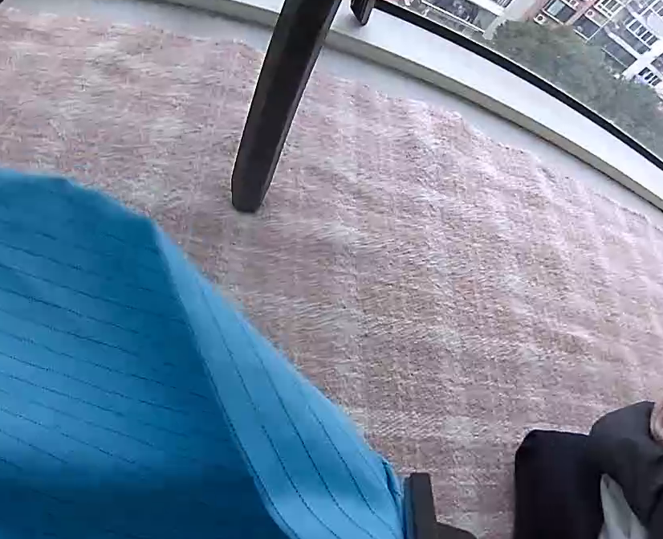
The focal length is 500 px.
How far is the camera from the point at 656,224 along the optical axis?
14.10 inches

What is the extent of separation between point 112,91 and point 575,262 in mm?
267

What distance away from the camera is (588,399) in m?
0.222

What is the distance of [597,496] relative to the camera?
158 millimetres

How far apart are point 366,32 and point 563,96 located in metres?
0.173

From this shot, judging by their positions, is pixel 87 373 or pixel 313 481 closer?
pixel 313 481

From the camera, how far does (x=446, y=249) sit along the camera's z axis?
232 millimetres

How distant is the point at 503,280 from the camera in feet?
0.778

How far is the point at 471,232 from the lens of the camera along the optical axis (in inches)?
9.67

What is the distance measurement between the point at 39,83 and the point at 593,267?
322 millimetres

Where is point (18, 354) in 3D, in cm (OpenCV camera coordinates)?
(-7.9, 1.7, 10.6)

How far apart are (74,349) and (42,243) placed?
30 millimetres

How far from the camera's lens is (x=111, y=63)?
0.211 meters

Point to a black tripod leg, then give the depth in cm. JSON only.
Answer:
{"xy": [290, 37], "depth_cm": 15.4}

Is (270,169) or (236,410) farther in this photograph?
(270,169)

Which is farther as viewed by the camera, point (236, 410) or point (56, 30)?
point (56, 30)

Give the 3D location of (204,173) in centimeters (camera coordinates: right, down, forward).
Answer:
(-5.3, -4.1, 20.0)

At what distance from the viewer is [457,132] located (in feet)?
0.943
